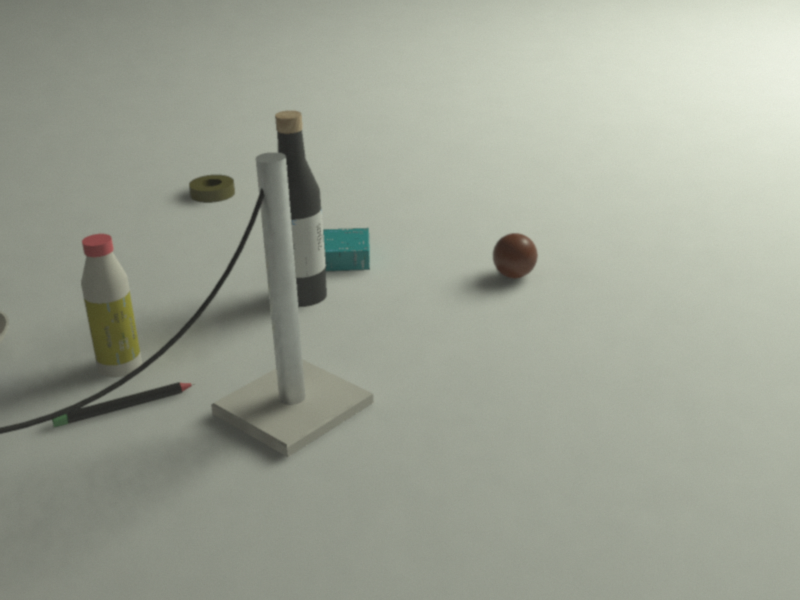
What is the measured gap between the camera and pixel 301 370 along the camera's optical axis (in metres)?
1.006

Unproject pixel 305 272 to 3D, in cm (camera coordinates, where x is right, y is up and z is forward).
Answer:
(-11.2, 3.3, 120.6)

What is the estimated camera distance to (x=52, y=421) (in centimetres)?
101.4

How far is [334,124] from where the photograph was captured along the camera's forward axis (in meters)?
1.831

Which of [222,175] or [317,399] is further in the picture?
[222,175]

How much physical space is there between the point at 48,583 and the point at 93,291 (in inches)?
12.96

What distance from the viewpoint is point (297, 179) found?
1158 mm

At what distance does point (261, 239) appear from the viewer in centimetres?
140.2

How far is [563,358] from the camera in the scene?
3.635ft

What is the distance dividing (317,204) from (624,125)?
80.2 centimetres

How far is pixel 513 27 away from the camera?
2439mm

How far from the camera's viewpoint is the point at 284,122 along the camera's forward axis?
1133 mm

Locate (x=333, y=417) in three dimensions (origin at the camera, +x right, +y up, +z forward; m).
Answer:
(-0.065, -0.115, 0.996)

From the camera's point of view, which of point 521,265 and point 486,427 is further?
point 521,265

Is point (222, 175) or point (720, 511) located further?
point (222, 175)

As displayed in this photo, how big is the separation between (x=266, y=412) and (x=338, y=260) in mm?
342

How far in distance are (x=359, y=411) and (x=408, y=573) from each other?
0.767 ft
